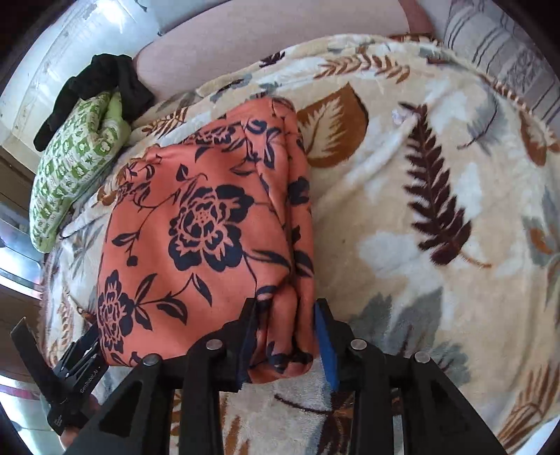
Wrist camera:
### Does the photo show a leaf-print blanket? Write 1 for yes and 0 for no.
1

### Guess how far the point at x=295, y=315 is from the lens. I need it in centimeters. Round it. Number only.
12

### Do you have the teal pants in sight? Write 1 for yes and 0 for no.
0

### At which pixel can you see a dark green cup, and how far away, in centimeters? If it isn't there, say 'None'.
None

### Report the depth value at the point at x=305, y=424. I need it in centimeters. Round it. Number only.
12

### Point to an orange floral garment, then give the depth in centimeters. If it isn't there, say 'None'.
x=196, y=228, 14cm

